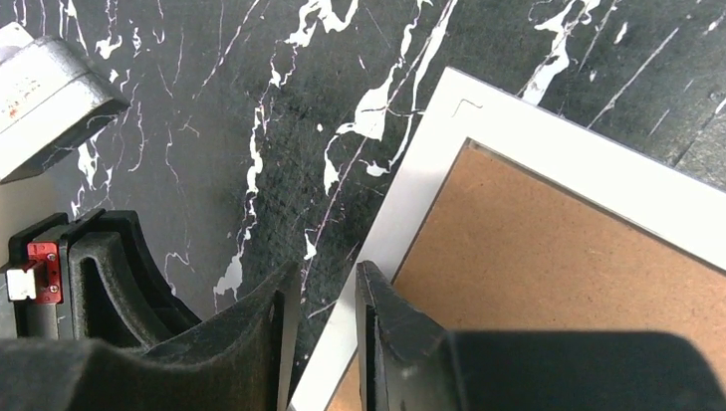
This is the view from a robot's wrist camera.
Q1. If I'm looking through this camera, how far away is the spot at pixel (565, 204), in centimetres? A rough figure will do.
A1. 13cm

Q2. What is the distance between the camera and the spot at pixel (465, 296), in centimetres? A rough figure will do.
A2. 15cm

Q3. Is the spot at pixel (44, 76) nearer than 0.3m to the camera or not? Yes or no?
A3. yes

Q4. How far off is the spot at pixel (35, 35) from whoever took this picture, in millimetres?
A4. 250mm

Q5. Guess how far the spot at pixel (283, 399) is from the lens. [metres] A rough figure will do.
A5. 0.11m

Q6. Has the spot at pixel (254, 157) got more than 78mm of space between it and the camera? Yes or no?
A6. yes

